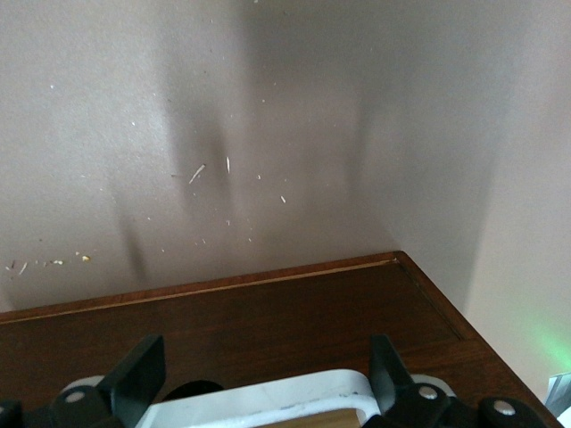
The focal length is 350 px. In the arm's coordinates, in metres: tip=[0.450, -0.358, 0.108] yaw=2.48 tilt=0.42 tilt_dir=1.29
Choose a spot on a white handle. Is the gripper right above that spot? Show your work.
White handle: at (268, 402)
Spot straight below the gripper: (266, 348)
Gap right in the picture ≈ -0.002 m
Gap up in the picture ≈ 0.005 m (measured parallel to the ground, though from here the point appears below the landing spot)
Picture right, in the arm's axes = (cos(yaw), sin(yaw)) = (cos(2.48), sin(2.48)) = (-0.789, 0.614)
Picture up, in the arm's axes = (-sin(yaw), cos(yaw)) = (-0.614, -0.789)
Move = gap right × picture right + gap up × picture up = -0.002 × (-0.789, 0.614) + 0.005 × (-0.614, -0.789) = (-0.001, -0.005) m
New position = tip + move = (0.450, -0.358) + (-0.001, -0.005) = (0.449, -0.363) m
Distance to move = √((-0.001)² + (-0.005)²) = 0.005 m
Lined up (within 0.02 m)? 0.005 < 0.02, so yes
